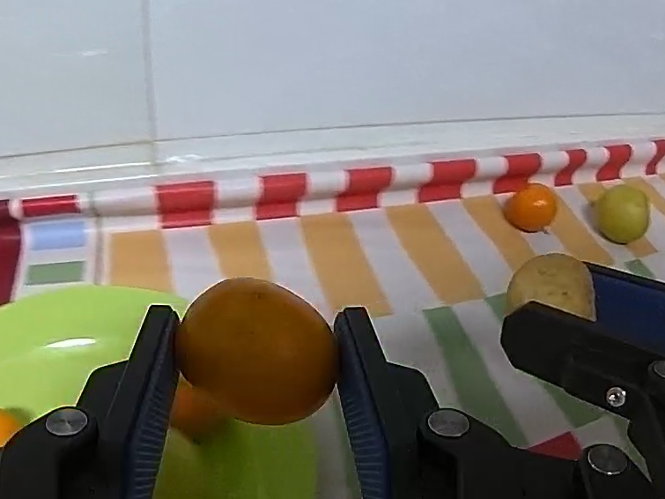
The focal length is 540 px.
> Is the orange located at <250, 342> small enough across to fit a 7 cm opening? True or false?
True.
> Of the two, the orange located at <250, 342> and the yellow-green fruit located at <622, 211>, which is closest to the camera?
Checking the orange located at <250, 342> against the yellow-green fruit located at <622, 211>, the one with less depth is the orange.
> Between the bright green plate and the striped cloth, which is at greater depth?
Comparing how far the bright green plate and the striped cloth are from the camera, the farther is the striped cloth.
